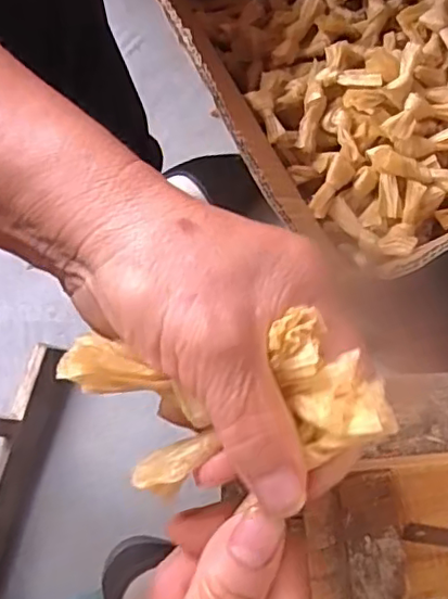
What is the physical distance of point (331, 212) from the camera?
47.5 cm

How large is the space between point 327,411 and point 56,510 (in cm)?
56.2

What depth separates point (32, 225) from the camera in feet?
0.744

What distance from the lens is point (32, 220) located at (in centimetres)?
22.5

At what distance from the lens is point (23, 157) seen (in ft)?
0.714

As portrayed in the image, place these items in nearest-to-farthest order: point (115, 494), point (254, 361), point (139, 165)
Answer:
point (254, 361) → point (139, 165) → point (115, 494)

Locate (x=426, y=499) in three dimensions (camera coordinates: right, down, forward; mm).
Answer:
(95, 91, 298)

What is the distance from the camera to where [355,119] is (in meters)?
0.479

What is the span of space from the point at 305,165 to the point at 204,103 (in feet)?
0.864

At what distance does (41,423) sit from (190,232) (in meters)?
0.534

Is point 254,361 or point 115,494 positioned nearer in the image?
point 254,361

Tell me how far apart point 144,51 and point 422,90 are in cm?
37.0

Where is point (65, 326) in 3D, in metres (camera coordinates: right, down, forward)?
(-0.167, 0.023, 0.708)

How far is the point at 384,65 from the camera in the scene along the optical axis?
46.9 centimetres

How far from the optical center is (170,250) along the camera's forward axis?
0.664 ft

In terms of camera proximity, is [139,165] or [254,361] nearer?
[254,361]

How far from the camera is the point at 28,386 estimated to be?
0.694m

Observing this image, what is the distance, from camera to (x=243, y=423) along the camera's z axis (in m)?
0.196

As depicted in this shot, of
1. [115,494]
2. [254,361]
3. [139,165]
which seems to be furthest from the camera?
[115,494]

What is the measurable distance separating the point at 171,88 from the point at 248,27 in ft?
0.519

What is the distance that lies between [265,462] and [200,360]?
0.123 ft

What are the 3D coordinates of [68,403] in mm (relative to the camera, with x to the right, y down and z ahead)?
(-157, 101, 692)
